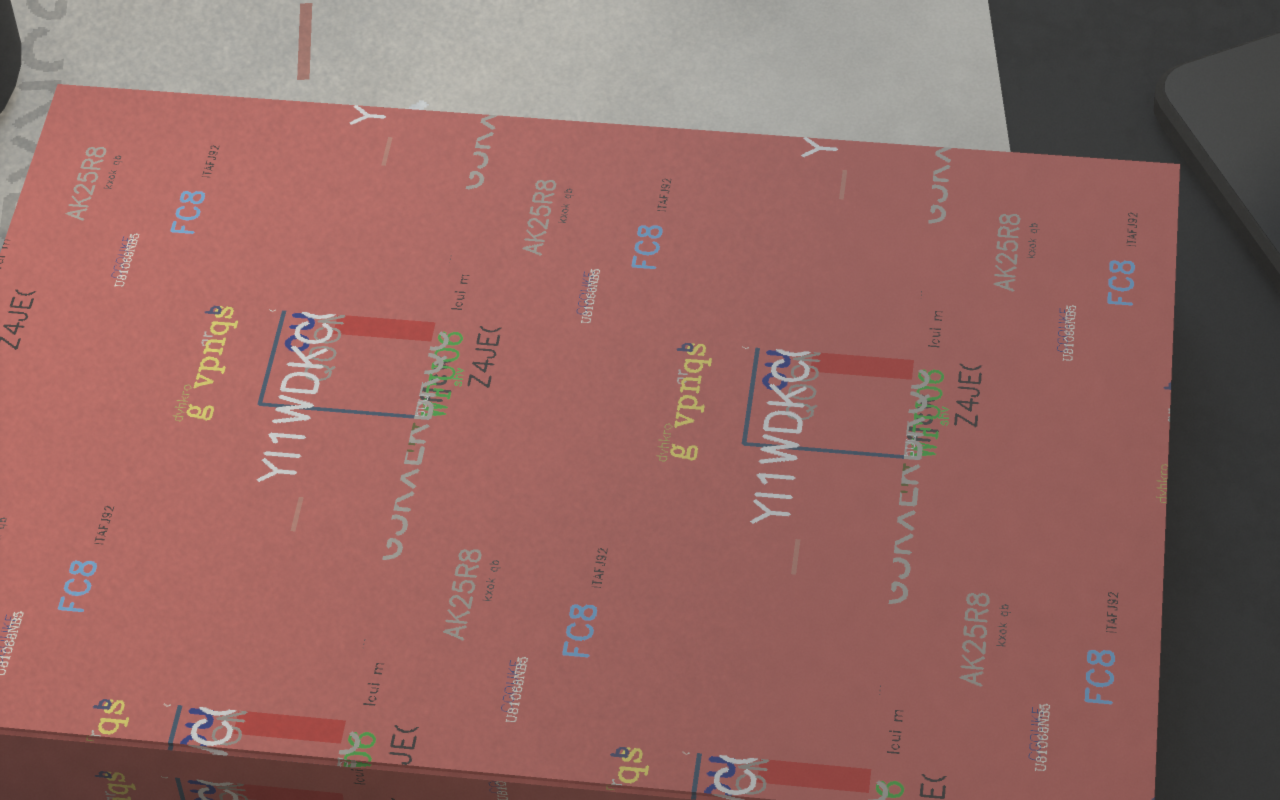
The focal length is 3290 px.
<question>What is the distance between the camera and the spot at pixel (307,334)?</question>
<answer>68.0cm</answer>
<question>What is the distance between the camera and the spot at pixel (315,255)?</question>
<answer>69.4cm</answer>
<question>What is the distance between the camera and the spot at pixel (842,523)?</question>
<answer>64.4cm</answer>
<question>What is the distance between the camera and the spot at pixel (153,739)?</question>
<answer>61.8cm</answer>
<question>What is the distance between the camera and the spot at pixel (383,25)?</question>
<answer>78.6cm</answer>
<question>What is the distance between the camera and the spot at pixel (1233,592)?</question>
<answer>67.3cm</answer>
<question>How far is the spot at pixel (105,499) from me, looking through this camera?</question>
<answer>65.4cm</answer>
